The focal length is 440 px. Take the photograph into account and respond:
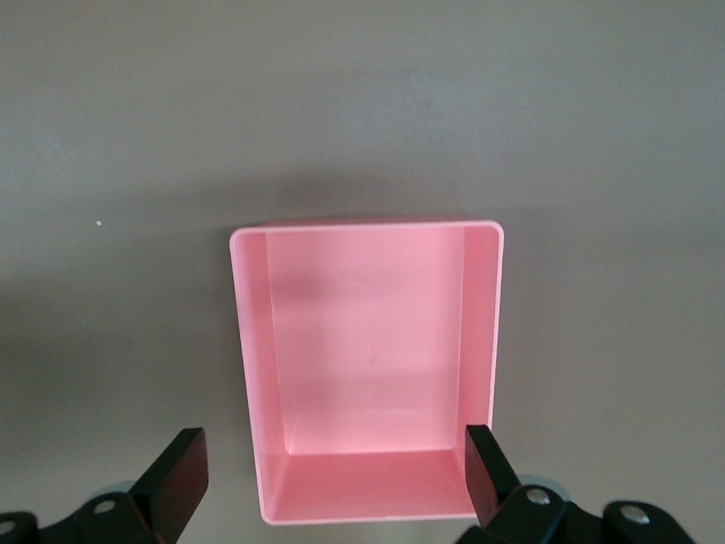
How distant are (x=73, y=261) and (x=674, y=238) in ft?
2.213

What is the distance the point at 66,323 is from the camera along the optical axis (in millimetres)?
503

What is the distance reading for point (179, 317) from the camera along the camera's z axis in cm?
50.5

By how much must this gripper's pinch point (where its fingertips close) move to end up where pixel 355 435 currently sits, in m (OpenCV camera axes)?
(-0.002, 0.145, 0.390)

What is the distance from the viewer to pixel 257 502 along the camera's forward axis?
0.578 metres

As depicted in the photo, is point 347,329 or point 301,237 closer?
point 301,237

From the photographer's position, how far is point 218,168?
45.9cm

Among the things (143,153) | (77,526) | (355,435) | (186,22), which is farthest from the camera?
(355,435)

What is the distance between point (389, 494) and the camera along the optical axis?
19.67 inches

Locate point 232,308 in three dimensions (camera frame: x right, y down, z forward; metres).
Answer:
(-0.152, 0.040, 0.503)

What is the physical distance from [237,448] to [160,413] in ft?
0.343

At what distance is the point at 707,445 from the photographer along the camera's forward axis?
0.569 metres

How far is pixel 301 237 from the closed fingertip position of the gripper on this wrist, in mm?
337

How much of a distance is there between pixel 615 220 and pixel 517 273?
0.122 meters

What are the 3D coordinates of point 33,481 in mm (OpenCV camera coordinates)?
(-428, 268, 561)

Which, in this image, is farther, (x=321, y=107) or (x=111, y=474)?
(x=111, y=474)

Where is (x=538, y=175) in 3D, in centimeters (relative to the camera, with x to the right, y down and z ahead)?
(18.6, -10.6, 46.8)

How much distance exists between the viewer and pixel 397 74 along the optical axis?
0.438m

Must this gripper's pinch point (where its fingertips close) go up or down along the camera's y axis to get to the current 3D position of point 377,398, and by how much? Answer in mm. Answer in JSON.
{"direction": "down", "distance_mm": 94}

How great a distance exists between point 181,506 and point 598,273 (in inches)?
19.53

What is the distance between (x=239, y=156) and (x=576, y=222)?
0.371 m

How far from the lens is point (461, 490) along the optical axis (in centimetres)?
50.5

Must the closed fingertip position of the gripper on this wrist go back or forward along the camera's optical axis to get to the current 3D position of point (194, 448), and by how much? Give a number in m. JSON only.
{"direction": "back", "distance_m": 0.026}

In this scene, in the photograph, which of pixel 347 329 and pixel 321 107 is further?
pixel 347 329

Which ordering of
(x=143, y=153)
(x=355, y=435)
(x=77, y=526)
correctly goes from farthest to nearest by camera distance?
(x=355, y=435) > (x=143, y=153) > (x=77, y=526)

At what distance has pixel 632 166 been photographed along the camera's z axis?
467 millimetres

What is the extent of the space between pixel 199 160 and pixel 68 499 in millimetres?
481
